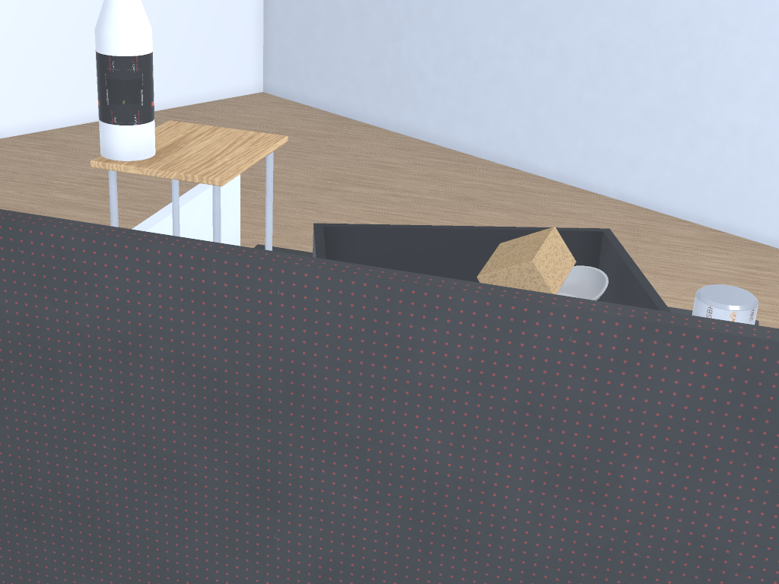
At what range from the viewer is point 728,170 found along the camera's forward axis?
13.074 ft

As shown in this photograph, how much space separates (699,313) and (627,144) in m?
2.906

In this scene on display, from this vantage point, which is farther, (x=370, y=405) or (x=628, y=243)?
(x=628, y=243)

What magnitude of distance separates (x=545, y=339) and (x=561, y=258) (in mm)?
674

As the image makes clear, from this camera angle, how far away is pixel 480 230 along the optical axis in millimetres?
1574

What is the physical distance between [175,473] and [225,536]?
0.061m

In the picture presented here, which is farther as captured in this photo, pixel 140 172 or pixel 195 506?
pixel 140 172

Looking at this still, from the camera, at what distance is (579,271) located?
1.522m

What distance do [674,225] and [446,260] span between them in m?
2.671

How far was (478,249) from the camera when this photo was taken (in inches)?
62.36

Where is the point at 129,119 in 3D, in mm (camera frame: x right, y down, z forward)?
(-280, -187, 1278)

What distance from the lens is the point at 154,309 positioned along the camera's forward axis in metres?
0.835

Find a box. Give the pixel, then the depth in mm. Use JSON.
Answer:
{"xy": [530, 263], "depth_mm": 1379}

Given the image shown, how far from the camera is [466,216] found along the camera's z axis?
4071 millimetres

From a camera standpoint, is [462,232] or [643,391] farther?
[462,232]

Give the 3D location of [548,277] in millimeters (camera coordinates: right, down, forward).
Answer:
(187, -17, 1393)

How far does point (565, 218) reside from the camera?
4101mm

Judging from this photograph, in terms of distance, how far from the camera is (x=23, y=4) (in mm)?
4545
